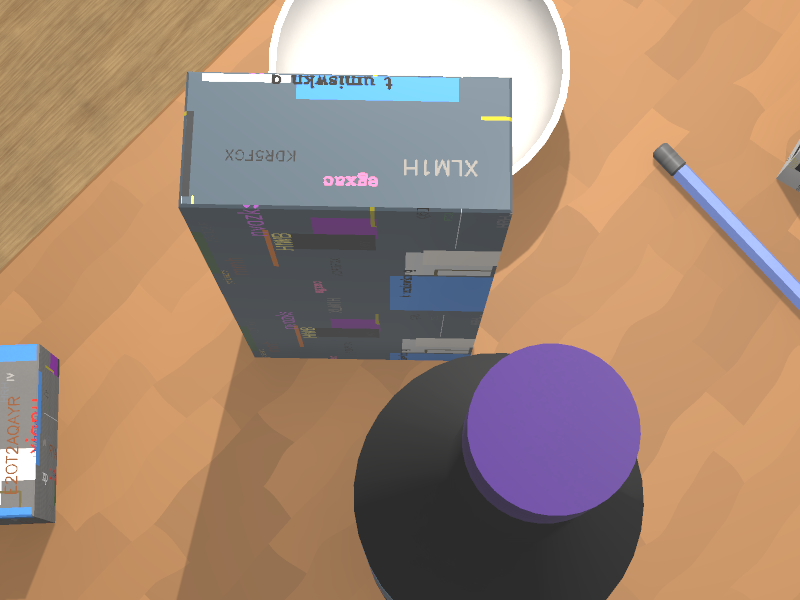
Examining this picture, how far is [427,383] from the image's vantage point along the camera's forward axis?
0.324 metres

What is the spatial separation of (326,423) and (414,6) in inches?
7.45

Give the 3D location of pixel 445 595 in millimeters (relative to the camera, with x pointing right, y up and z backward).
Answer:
(11, -72, -303)

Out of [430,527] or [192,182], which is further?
[192,182]

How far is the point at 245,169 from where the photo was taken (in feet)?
1.111

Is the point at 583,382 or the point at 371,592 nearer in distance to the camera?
the point at 583,382

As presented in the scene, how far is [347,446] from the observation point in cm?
51.7

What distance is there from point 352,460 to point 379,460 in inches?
7.96

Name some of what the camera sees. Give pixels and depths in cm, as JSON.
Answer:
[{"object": "bottle", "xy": [509, 483], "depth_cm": 21.4}]

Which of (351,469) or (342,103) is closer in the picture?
(342,103)

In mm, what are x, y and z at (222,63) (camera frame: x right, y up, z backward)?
(-79, 106, -560)

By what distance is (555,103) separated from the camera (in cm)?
51.7

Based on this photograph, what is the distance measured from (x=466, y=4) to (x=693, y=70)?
0.106m

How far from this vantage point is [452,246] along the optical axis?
1.204 feet

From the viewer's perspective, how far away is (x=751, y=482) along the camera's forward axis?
0.515 meters

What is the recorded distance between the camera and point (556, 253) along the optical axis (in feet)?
1.767

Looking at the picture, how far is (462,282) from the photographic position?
40.5 cm

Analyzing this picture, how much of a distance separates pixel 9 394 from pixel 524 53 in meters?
0.258
